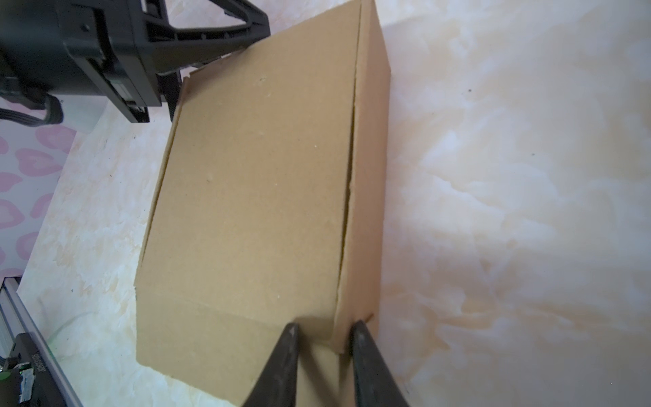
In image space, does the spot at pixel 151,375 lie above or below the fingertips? below
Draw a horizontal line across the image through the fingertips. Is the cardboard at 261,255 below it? no
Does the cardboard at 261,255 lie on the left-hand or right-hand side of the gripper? left
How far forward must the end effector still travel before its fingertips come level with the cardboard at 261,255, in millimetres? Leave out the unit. 26
